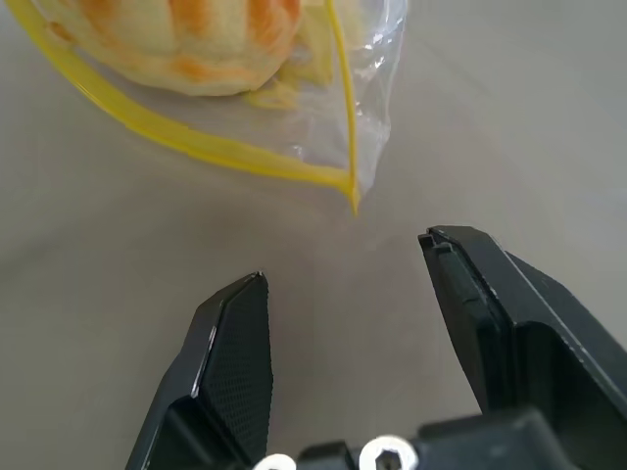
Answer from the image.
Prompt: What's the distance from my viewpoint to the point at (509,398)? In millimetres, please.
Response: ~63 mm.

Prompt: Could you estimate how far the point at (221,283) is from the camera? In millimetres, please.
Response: ~106 mm.

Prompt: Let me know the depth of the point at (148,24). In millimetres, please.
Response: ~88 mm.

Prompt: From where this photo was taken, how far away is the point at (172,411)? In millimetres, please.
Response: ~61 mm.

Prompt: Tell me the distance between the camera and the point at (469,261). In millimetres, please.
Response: ~71 mm.

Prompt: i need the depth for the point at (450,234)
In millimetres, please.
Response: ~80 mm.

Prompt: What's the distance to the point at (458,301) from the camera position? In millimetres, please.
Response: ~67 mm.

